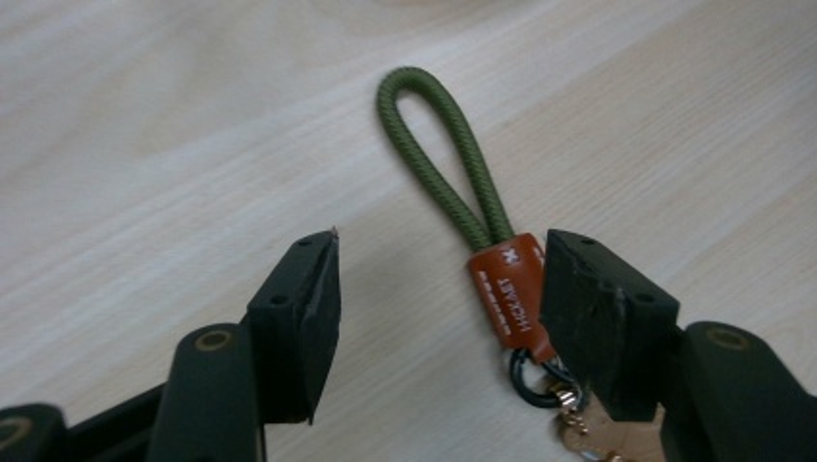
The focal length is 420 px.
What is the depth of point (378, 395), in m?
0.133
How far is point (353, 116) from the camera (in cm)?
14.1
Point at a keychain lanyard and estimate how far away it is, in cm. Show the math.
Location: (505, 262)
Endpoints: (400, 67), (562, 387)
Size in the image = √((562 - 400)² + (387 - 67)²) = 359 px
Real size ≈ 12.1 cm
Depth = focal length · real size / size in the image = 420 · 12.1 / 359 = 14.2 cm
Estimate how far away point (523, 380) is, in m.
0.136
